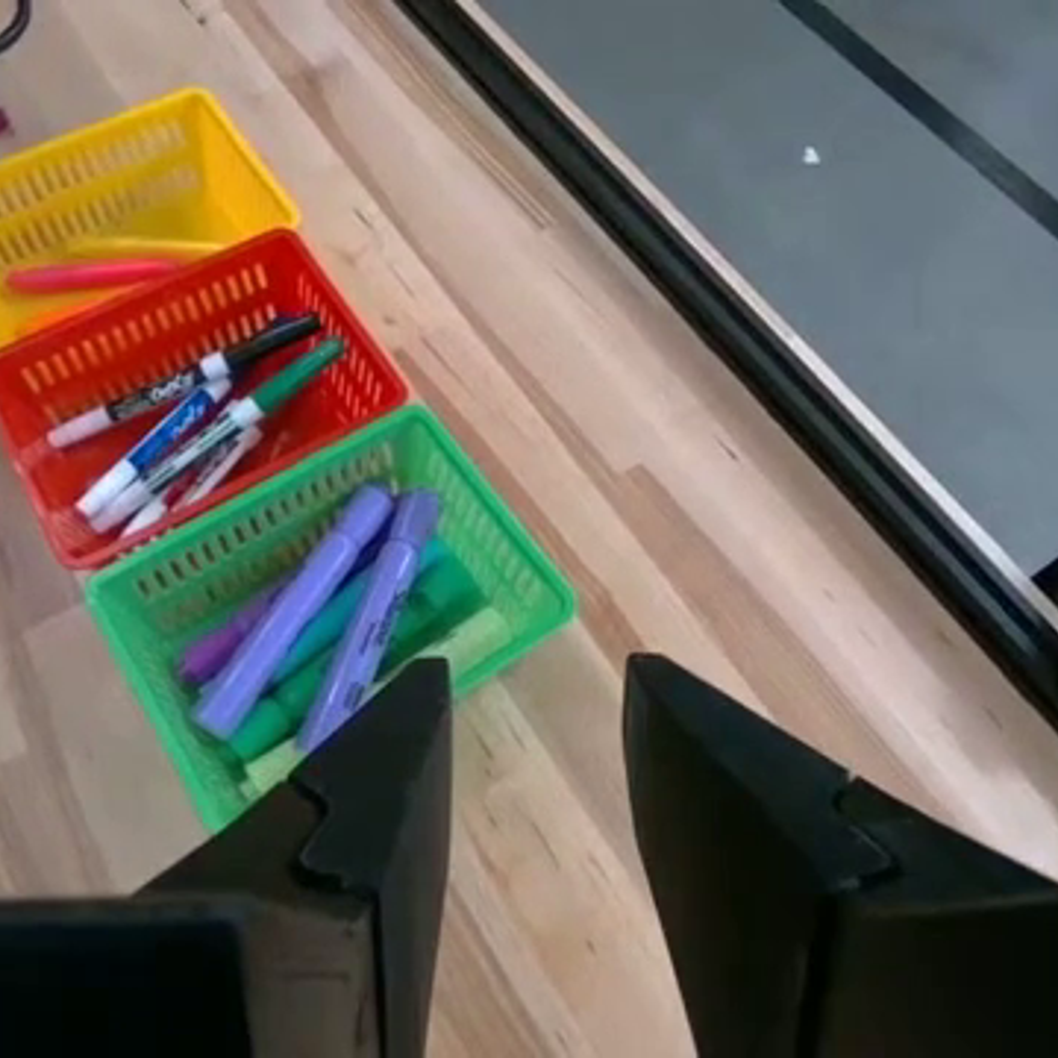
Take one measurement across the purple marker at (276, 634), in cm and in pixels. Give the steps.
Actual span ≈ 11.6 cm
Endpoints: (207, 727), (383, 492)
Span in the image = √((383 - 207)² + (727 - 492)²) = 294 px
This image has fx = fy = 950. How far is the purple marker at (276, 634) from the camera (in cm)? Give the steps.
Depth = focal length × actual span / span in the image = 950 × 11.6 / 294 = 37.5 cm
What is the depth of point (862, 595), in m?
0.418
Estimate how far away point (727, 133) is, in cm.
180.3
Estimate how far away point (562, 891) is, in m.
0.359
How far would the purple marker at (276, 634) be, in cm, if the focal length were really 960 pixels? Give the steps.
Depth = focal length × actual span / span in the image = 960 × 11.6 / 294 = 37.9 cm
